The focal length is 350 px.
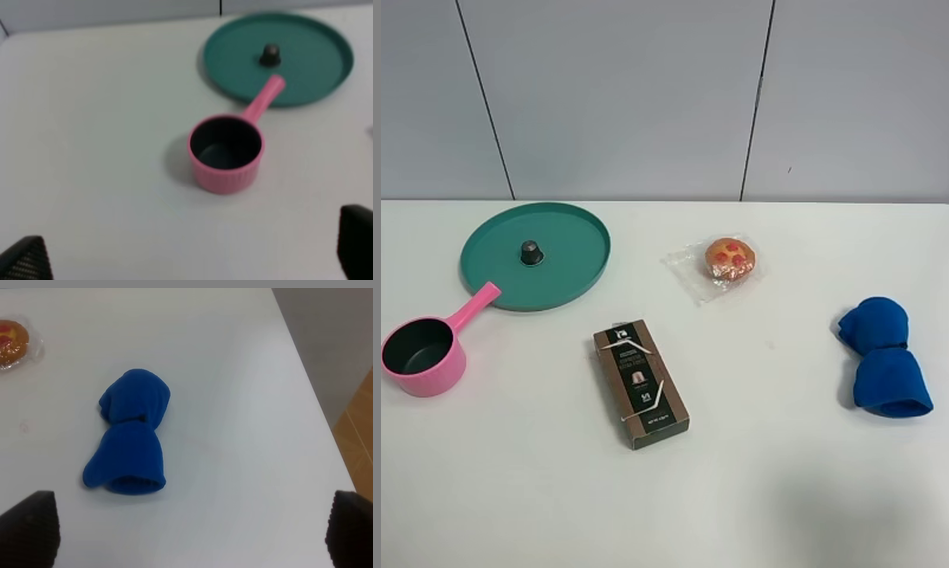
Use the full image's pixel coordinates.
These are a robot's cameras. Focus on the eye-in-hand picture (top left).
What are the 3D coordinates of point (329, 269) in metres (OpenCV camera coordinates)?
(0.145, 0.133, 0.362)

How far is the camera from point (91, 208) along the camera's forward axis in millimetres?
429

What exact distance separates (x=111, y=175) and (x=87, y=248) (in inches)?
3.92

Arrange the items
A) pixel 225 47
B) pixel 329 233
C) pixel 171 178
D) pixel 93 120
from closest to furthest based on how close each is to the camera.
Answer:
pixel 329 233 < pixel 171 178 < pixel 93 120 < pixel 225 47

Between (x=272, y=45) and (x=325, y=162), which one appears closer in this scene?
(x=325, y=162)

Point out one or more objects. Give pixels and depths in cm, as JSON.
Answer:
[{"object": "plate", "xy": [314, 58], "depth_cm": 58.2}, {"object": "pink saucepan", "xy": [226, 153], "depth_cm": 46.5}]

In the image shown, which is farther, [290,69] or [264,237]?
[290,69]

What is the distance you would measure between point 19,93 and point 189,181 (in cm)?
33.7

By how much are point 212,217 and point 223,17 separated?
1.474ft

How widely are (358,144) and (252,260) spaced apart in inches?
8.65

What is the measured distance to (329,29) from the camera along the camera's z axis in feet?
2.02

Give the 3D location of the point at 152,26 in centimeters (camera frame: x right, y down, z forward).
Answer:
(-6.6, -22.0, 70.4)

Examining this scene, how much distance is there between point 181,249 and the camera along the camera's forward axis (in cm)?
38.6

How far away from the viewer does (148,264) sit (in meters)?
0.38

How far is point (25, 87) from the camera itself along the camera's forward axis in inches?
23.49

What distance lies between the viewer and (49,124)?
20.98 inches

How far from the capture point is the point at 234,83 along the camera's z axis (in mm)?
559

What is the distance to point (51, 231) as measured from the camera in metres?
0.41
